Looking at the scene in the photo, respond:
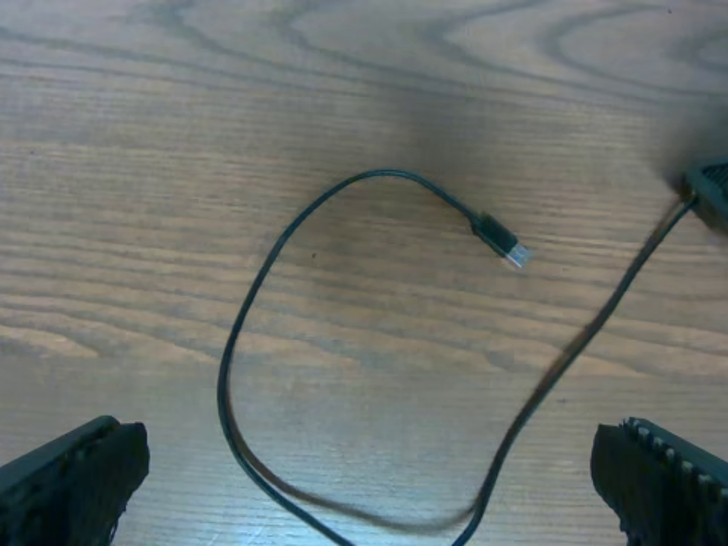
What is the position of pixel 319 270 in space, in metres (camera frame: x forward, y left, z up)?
(0.320, 0.029, 0.002)

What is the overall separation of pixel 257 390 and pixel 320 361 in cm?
4.2

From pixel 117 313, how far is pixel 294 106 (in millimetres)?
182

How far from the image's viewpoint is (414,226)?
33.0cm

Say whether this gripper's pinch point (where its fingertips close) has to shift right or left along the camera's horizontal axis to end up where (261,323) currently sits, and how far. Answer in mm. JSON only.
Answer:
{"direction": "left", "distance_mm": 65}

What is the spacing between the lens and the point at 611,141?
350 millimetres

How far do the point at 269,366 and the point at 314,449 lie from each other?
0.057 metres

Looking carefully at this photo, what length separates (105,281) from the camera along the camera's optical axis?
1.033 ft

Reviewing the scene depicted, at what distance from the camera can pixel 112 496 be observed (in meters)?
0.084

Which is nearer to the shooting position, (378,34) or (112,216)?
(112,216)

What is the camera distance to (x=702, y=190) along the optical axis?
314 millimetres

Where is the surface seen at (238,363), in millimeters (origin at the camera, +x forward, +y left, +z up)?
(305, 77, -56)

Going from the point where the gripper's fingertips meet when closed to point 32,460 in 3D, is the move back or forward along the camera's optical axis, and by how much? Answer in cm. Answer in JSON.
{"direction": "back", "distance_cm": 2.4}

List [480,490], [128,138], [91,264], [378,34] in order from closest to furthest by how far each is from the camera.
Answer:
[480,490] → [91,264] → [128,138] → [378,34]

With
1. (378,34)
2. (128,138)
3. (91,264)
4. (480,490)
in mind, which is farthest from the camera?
(378,34)

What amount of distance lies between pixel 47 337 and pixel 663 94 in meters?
0.457

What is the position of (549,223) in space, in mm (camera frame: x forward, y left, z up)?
(333, -126, 34)

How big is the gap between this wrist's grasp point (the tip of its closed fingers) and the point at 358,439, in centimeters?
21.1

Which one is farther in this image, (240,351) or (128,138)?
(128,138)

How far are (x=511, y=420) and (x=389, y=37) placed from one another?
284 millimetres

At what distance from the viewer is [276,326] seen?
0.311 m

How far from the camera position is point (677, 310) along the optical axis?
32.1 centimetres

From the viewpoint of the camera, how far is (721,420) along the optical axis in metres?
0.304

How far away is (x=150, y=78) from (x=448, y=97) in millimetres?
213

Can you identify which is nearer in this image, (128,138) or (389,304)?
(389,304)

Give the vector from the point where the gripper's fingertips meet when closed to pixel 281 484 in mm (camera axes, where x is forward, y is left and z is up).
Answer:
(193, 49, -90)

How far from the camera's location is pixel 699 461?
7.1 cm
